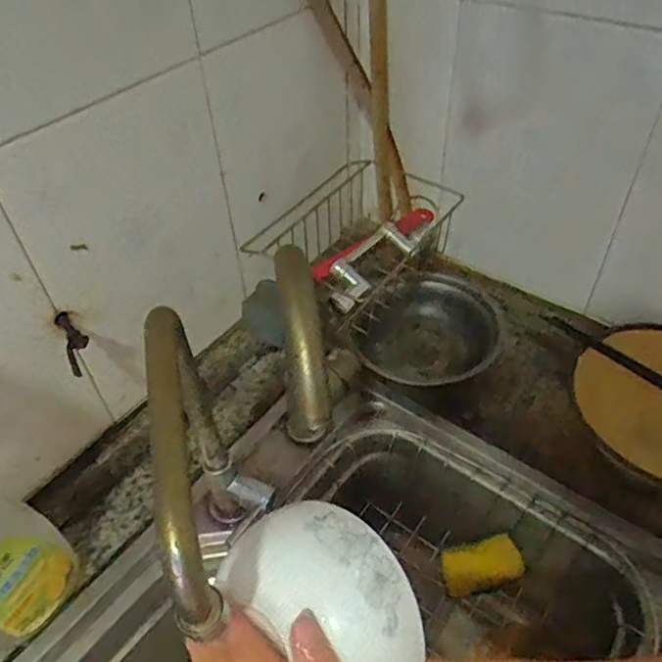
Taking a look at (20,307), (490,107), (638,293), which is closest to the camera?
(20,307)

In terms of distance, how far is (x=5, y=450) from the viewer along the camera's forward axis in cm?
49.4

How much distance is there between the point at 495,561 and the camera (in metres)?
0.602

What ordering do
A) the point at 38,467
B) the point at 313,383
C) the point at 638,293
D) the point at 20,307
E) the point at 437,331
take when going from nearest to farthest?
the point at 313,383 → the point at 20,307 → the point at 38,467 → the point at 638,293 → the point at 437,331

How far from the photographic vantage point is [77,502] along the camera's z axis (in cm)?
56.5

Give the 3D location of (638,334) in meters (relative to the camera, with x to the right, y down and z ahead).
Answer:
(0.303, 0.003, 0.567)

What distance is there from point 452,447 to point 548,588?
167 millimetres

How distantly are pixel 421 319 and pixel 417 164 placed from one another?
22.8cm

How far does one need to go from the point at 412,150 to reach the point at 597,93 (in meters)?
0.269

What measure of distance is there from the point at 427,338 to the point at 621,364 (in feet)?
0.806

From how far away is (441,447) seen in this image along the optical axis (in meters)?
0.626

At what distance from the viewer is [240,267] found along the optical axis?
653mm

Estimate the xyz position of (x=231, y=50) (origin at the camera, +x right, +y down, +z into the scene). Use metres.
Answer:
(-0.089, -0.252, 0.518)

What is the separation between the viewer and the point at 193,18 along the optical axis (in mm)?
473

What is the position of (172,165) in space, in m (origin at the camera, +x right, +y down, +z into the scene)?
(-0.146, -0.152, 0.532)

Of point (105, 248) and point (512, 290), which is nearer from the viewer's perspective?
point (105, 248)

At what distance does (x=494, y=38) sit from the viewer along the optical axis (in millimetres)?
563

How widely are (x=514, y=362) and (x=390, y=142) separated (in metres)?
0.314

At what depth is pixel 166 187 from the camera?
1.761ft

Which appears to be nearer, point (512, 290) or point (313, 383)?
point (313, 383)

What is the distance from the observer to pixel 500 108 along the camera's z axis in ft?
2.159

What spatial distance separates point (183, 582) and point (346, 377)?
37.6cm

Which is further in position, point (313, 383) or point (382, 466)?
point (382, 466)
